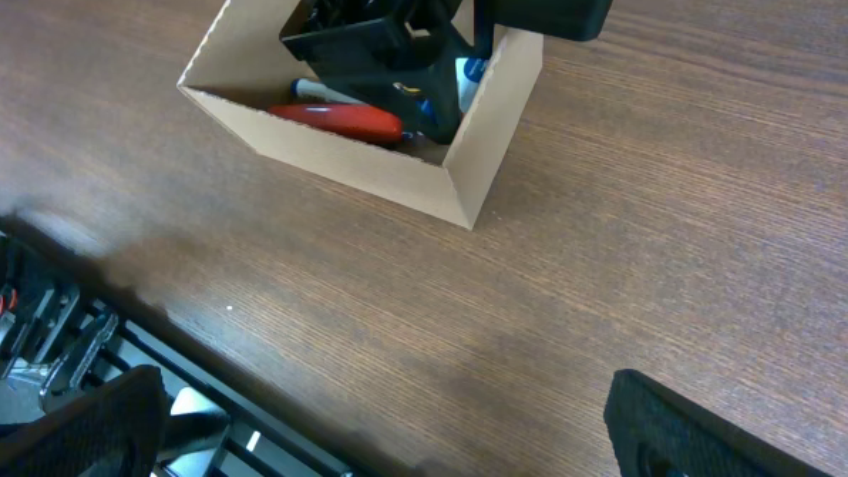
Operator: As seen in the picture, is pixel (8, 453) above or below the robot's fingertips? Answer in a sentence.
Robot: Pixel (8, 453) appears below the robot's fingertips in the picture.
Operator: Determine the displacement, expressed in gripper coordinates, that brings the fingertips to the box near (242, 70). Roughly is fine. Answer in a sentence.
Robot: The hand-frame displacement from the fingertips to the box near (242, 70) is 11 cm to the left, 3 cm up and 27 cm forward.
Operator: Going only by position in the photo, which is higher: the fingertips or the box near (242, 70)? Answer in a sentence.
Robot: The box near (242, 70) is higher in the photo.
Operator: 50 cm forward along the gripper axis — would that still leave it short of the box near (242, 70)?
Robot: No.
